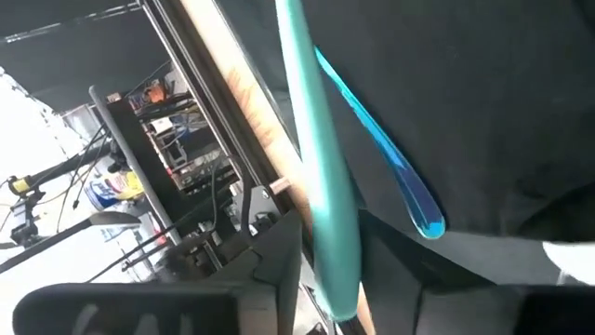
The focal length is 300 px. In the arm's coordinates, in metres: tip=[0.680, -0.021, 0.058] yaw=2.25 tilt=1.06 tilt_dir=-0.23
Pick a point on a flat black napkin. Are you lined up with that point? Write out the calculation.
Flat black napkin: at (483, 103)
Going straight down, the gripper lands at: (419, 160)
Offset right in the picture ≈ 0.010 m
Offset up in the picture ≈ 0.038 m
Picture right, in the arm's axes = (cos(yaw), sin(yaw)) = (cos(2.25), sin(2.25)) = (-0.628, 0.778)
Picture up, in the arm's axes = (-sin(yaw), cos(yaw)) = (-0.778, -0.628)
Move = offset right × picture right + offset up × picture up = 0.010 × (-0.628, 0.778) + 0.038 × (-0.778, -0.628) = (-0.036, -0.016) m
New position = tip + move = (0.680, -0.021) + (-0.036, -0.016) = (0.644, -0.037) m
Length of the move = √((-0.036)² + (-0.016)²) = 0.039 m
Lined up (within 0.02 m)? 0.039 ≥ 0.02, so no
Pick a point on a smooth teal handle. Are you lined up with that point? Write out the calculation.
Smooth teal handle: at (323, 199)
Going straight down, the gripper lands at: (419, 160)
Offset right in the picture ≈ 0.001 m
Offset up in the picture ≈ 0.020 m, after correcting for the viewing angle (in raw pixels, the point is below the landing spot)
Picture right, in the arm's axes = (cos(yaw), sin(yaw)) = (cos(2.25), sin(2.25)) = (-0.628, 0.778)
Picture up, in the arm's axes = (-sin(yaw), cos(yaw)) = (-0.778, -0.628)
Move = offset right × picture right + offset up × picture up = 0.001 × (-0.628, 0.778) + 0.020 × (-0.778, -0.628) = (-0.016, -0.012) m
New position = tip + move = (0.680, -0.021) + (-0.016, -0.012) = (0.664, -0.033) m
Length of the move = √((-0.016)² + (-0.012)²) = 0.02000 m
Lined up (within 0.02 m)? 0.02000 ≥ 0.02, so no
